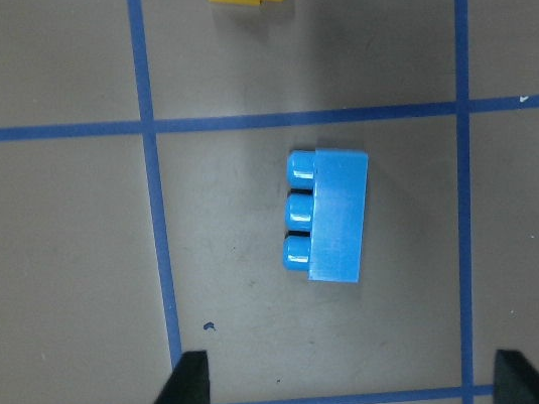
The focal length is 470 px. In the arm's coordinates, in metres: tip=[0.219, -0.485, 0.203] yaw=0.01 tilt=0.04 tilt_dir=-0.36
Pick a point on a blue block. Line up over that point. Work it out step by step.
Blue block: pixel (327, 210)
Where the gripper would land: (328, 239)
Error right in the picture ≈ 0.000 m
Error up in the picture ≈ 0.022 m
Picture right, in the arm's axes = (cos(yaw), sin(yaw)) = (cos(0.01), sin(0.01)) = (1.000, 0.010)
Picture up, in the arm's axes = (-sin(yaw), cos(yaw)) = (-0.010, 1.000)
Move = error right × picture right + error up × picture up = 0.000 × (1.000, 0.010) + 0.022 × (-0.010, 1.000) = (0.000, 0.022) m
New position = tip + move = (0.219, -0.485) + (0.000, 0.022) = (0.219, -0.463) m
Length of the move = √(0.000² + 0.022²) = 0.022 m
Lined up to begin with (within 0.02 m)? 0.022 ≥ 0.02, so no
